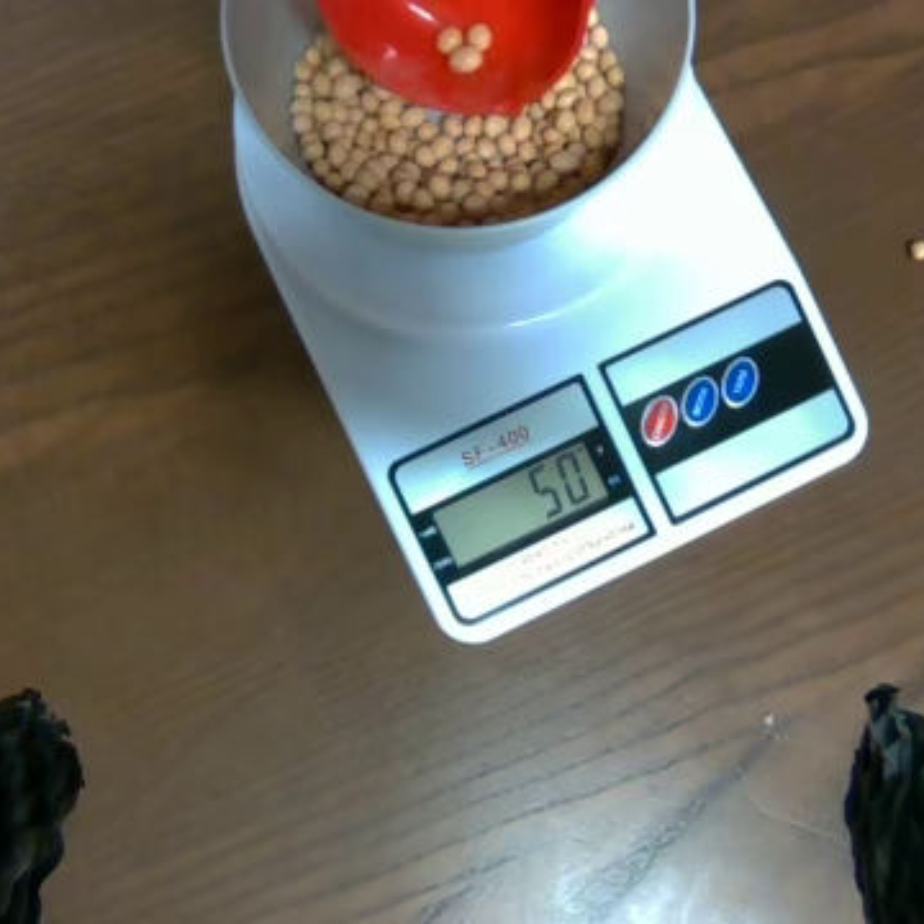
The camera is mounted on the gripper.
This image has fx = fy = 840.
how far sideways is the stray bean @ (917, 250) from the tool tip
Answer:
15.5cm to the right, roughly.
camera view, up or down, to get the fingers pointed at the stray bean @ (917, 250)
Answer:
Up, in the camera frame.
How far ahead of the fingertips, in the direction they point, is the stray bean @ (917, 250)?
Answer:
Roughly 22.1cm.
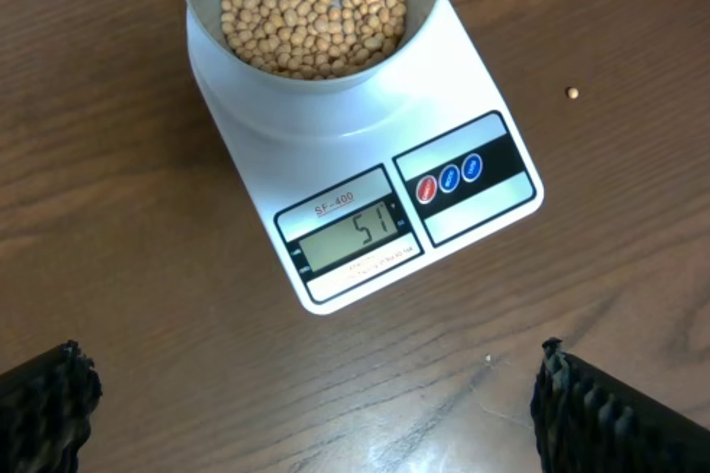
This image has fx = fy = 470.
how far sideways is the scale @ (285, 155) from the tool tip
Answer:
1.9cm to the left, roughly.
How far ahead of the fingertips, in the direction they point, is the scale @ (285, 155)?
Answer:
Roughly 17.4cm.
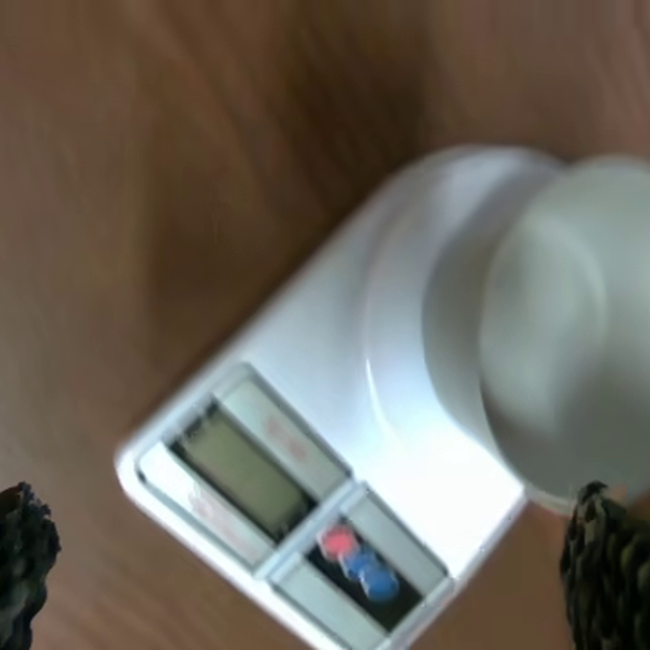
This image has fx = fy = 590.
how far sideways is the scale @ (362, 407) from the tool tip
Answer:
2.0cm to the right, roughly.
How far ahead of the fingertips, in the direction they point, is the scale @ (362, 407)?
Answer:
Roughly 12.1cm.
